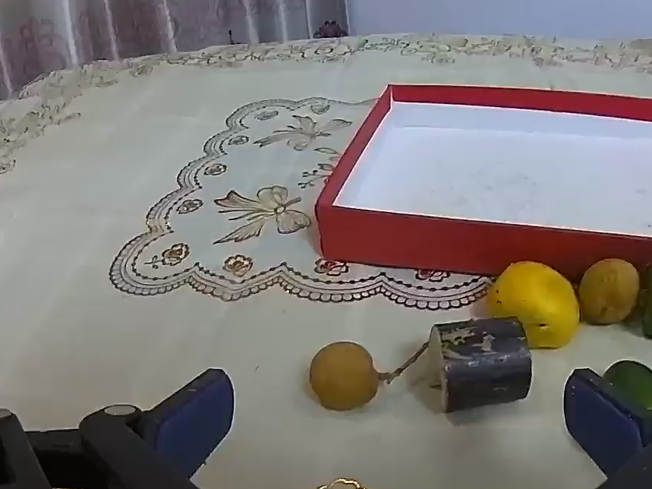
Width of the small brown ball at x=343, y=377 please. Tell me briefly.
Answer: My estimate is 0.026 metres.
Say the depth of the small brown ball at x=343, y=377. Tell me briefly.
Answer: The depth is 0.212 metres.
